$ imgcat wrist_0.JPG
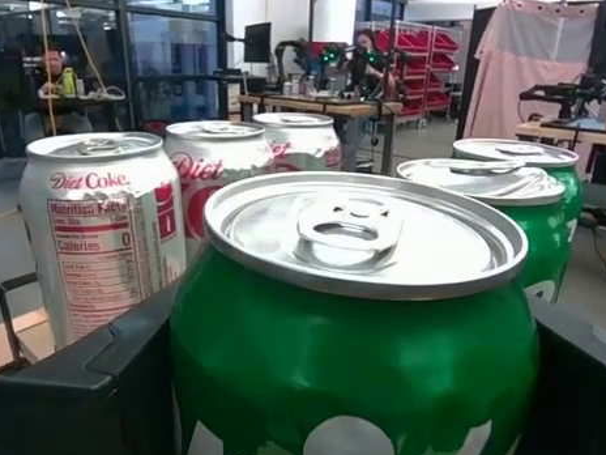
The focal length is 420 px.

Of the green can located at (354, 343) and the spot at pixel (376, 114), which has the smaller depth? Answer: the green can located at (354, 343)
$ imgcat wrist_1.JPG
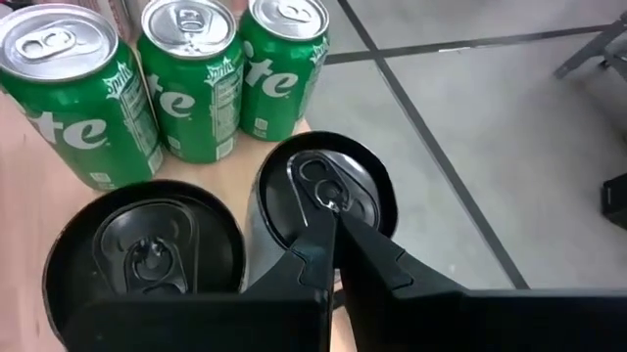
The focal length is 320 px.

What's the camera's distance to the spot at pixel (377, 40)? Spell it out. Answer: six feet
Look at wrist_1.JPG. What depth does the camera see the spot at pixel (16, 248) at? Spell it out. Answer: one foot
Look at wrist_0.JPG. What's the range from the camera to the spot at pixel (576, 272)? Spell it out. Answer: eight feet
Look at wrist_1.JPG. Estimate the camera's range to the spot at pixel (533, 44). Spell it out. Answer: eight feet
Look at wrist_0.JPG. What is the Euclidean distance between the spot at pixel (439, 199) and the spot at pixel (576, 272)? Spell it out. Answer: nine feet
